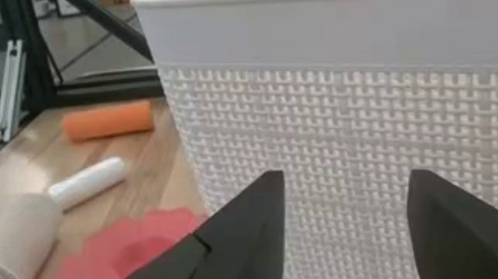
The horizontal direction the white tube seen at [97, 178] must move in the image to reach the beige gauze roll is left.
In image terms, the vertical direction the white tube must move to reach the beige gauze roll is down.
